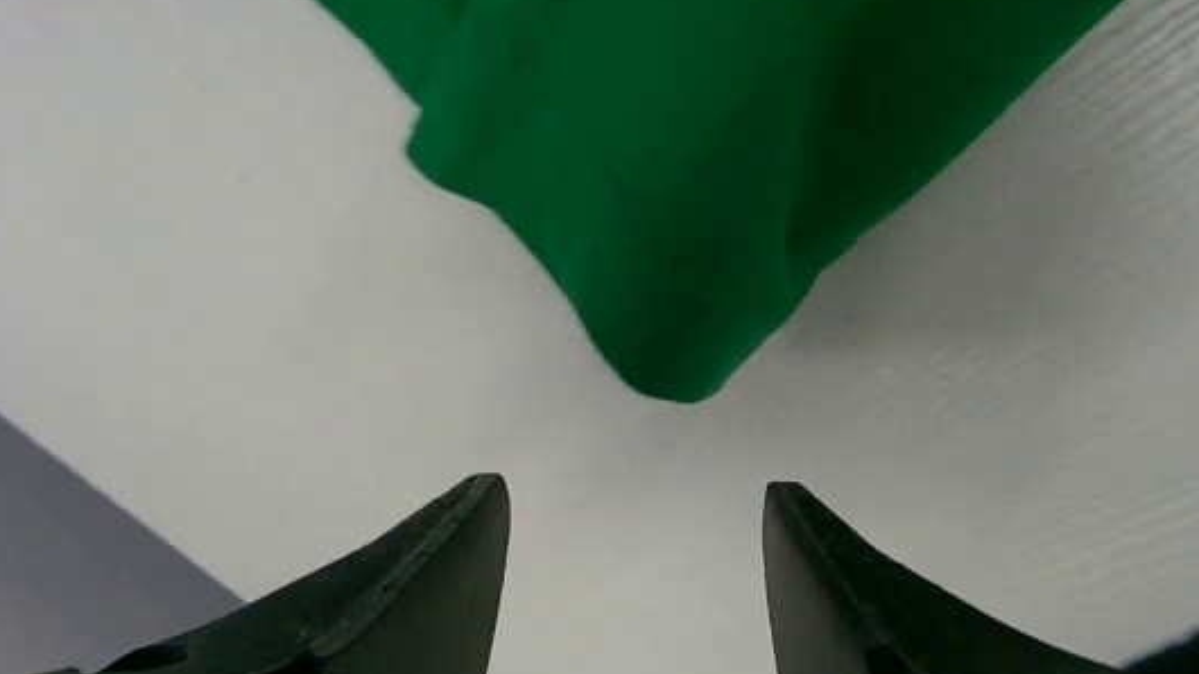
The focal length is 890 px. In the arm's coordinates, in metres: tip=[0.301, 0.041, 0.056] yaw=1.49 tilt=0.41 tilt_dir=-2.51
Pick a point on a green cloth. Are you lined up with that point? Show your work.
Green cloth: at (693, 55)
Where the gripper would land: (700, 368)
Error right in the image ≈ 0.002 m
Error up in the image ≈ 0.066 m
Image right, in the arm's axes = (cos(yaw), sin(yaw)) = (cos(1.49), sin(1.49)) = (0.081, 0.997)
Image up, in the arm's axes = (-sin(yaw), cos(yaw)) = (-0.997, 0.081)
Move = error right × image right + error up × image up = 0.002 × (0.081, 0.997) + 0.066 × (-0.997, 0.081) = (-0.066, 0.007) m
New position = tip + move = (0.301, 0.041) + (-0.066, 0.007) = (0.235, 0.048) m
Length of the move = √((-0.066)² + 0.007²) = 0.066 m
Lined up (within 0.02 m)? 0.066 ≥ 0.02, so no
